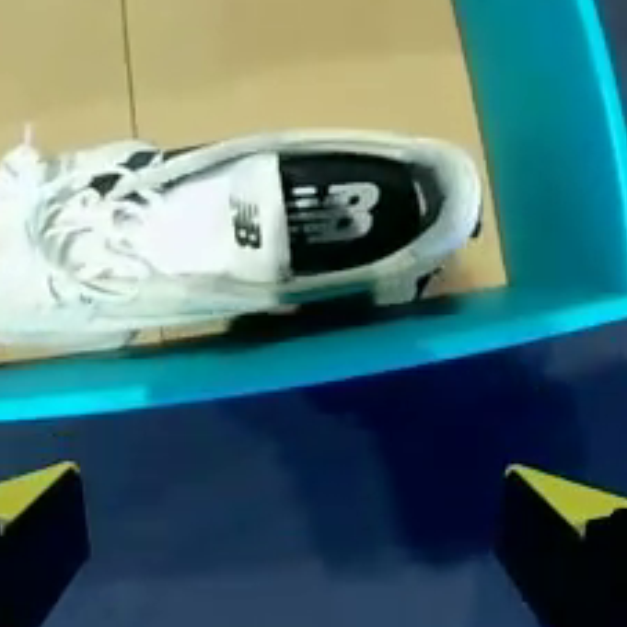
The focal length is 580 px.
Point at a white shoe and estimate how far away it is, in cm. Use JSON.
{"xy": [205, 236], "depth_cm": 23.6}
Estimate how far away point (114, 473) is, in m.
0.333
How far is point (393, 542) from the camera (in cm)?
34.1
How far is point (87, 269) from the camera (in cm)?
23.7
